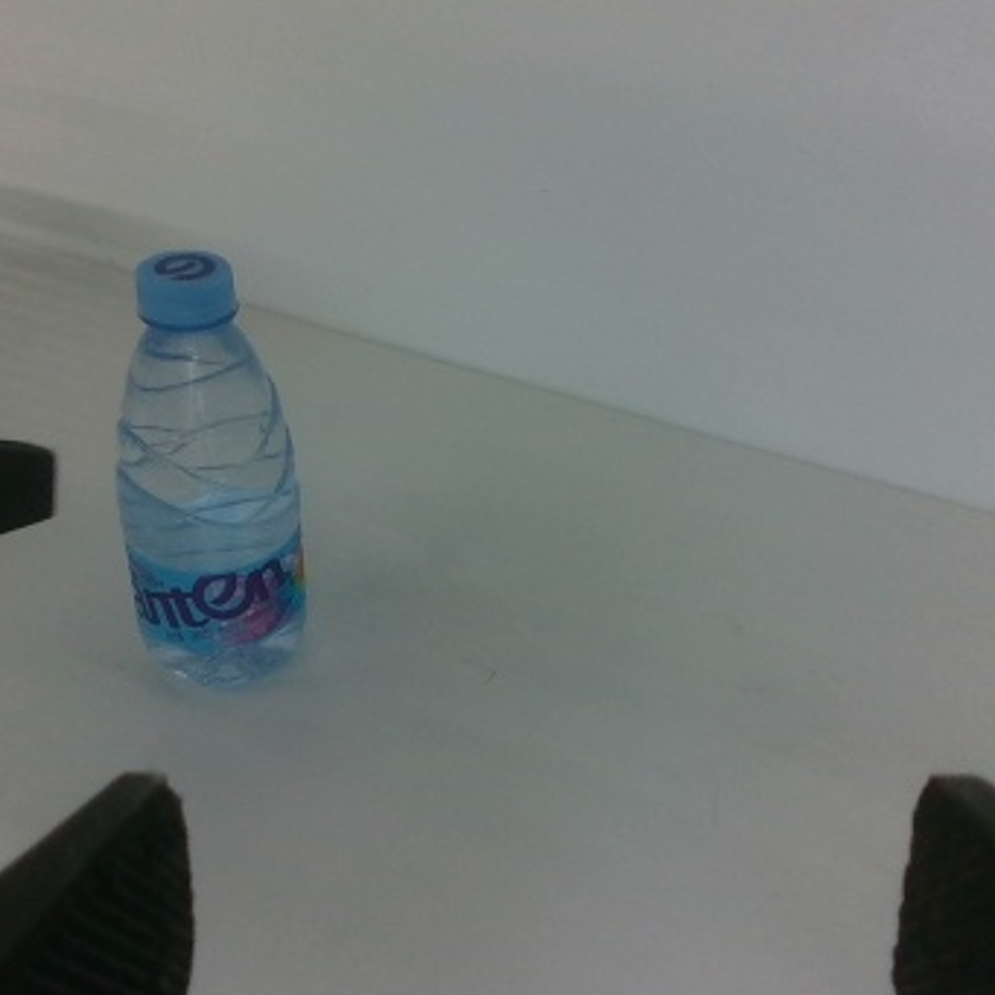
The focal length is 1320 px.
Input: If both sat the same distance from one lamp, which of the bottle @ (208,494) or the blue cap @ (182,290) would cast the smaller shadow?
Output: the blue cap
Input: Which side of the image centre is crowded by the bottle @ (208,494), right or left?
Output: left
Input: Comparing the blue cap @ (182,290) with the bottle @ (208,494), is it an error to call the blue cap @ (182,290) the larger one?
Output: yes
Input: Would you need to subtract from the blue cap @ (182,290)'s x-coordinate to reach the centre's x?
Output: no
